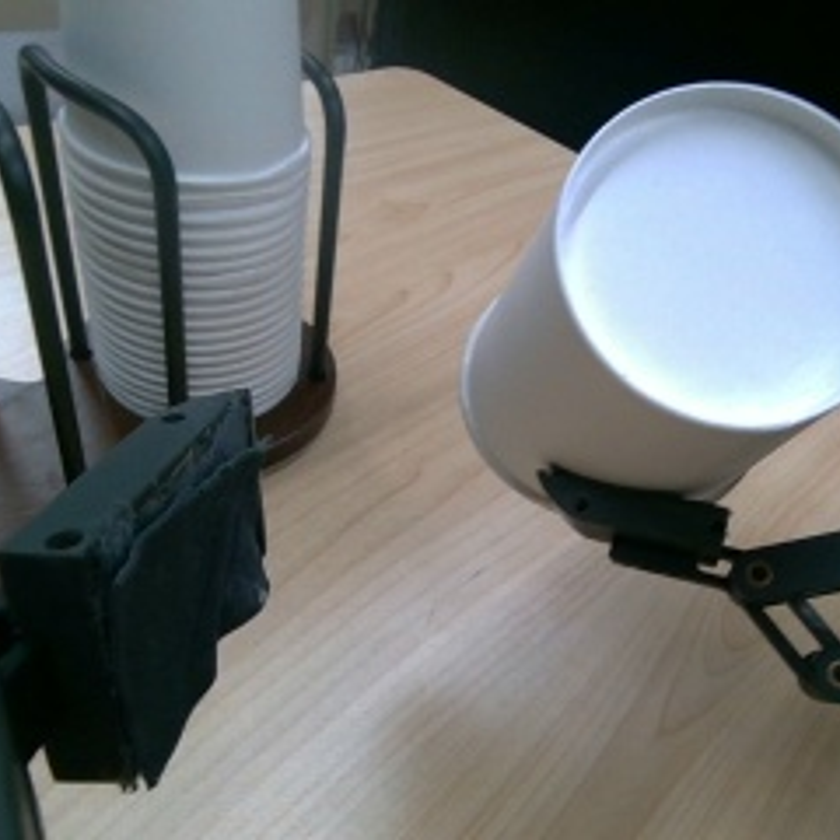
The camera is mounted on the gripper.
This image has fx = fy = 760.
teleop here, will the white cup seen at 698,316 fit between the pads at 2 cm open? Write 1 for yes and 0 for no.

0

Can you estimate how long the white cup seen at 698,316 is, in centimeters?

7.2 cm.

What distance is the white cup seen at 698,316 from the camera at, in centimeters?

11.2 cm.

